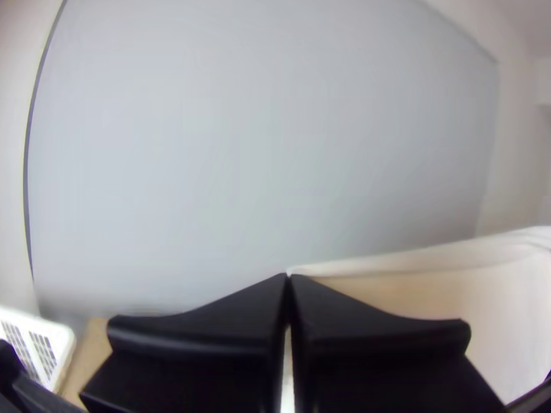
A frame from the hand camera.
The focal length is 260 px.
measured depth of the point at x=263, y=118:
70.6 cm
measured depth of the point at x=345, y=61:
69.9 cm
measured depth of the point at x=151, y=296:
77.1 cm
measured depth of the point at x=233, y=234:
76.9 cm
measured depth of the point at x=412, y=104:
77.0 cm
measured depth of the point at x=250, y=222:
76.9 cm
